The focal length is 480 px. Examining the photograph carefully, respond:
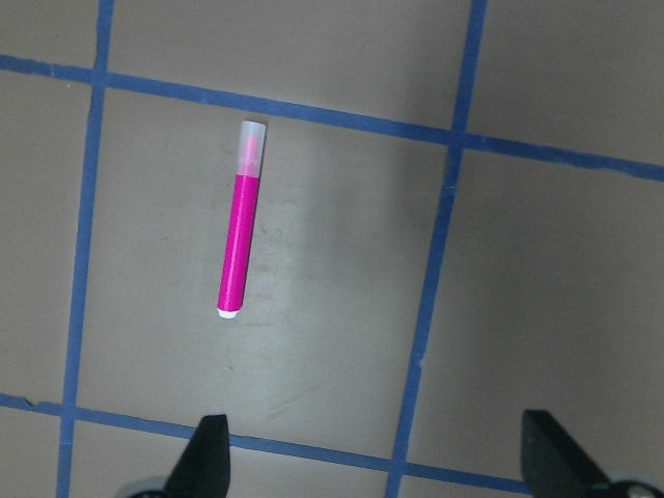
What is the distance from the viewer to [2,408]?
0.353 meters

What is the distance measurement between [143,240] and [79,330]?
82 mm

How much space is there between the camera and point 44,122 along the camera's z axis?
12.73 inches

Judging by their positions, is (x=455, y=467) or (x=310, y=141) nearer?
(x=310, y=141)

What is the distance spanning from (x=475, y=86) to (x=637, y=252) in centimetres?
16.0

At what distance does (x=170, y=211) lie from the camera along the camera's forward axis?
1.086 ft

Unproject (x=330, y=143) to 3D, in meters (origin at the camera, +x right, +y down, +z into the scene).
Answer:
(-0.003, -0.072, 0.323)

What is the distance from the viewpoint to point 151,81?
31.9 cm

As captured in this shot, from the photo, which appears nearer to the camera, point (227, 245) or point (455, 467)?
point (227, 245)

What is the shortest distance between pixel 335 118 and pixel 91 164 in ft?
0.553

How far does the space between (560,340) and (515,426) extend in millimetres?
71

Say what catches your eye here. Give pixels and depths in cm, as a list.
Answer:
- pen (240,233): 32.7 cm

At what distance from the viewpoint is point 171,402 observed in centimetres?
35.0

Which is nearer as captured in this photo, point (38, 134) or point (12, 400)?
point (38, 134)

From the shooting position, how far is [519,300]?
13.25 inches

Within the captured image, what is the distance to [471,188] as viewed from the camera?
1.071 ft

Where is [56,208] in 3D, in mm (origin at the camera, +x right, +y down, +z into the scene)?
(-192, -30, 331)

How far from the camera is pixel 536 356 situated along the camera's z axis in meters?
0.342
